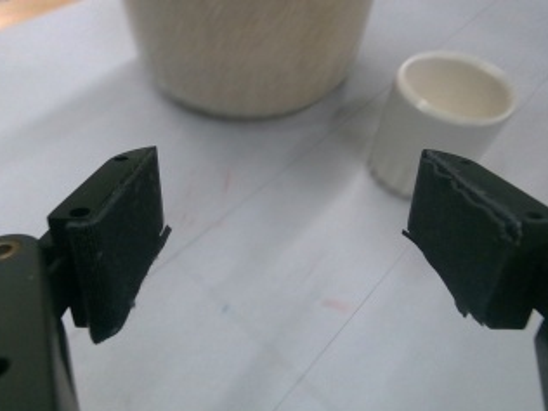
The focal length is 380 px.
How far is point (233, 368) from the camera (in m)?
0.176
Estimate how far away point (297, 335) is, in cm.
18.7
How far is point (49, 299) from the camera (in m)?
0.064
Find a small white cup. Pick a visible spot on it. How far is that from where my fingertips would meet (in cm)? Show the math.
Where the fingertips would meet: at (278, 192), depth ≈ 10.8 cm
Small white cup: at (450, 91), depth ≈ 23.1 cm
Ahead = object depth - fingertip depth = 23.1 - 10.8 = 12.3 cm
Right of the fingertips ≈ 11.1 cm
Down from the fingertips ≈ -6.8 cm
Total distance = √(ahead² + right² + down²) = √(12.3² + 11.1² + (-6.8)²) = 17.9 cm
